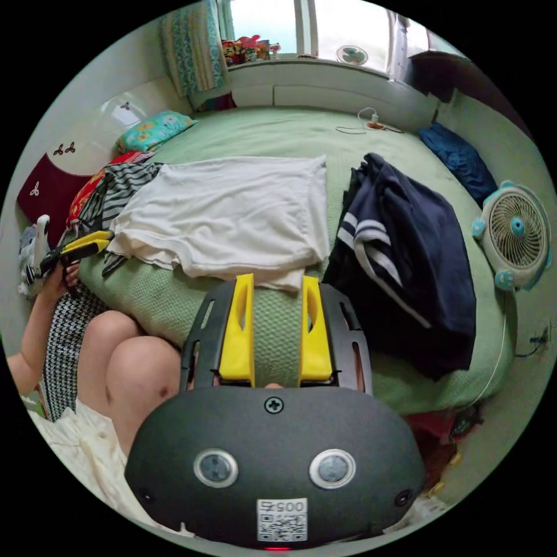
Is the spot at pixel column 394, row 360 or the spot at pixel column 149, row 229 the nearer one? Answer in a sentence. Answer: That's the spot at pixel column 394, row 360.
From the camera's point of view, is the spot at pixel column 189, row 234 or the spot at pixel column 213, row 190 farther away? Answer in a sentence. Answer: That's the spot at pixel column 213, row 190.
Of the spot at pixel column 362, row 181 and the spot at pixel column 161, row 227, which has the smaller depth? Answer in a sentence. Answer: The spot at pixel column 362, row 181 is nearer the lens.
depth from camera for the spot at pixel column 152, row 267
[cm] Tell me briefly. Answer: 25.7 centimeters from the camera.
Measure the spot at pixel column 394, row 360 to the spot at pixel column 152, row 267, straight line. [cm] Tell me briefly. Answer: Close to 43.6 centimeters.
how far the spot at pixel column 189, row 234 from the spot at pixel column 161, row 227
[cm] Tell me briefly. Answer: roughly 8.8 centimeters
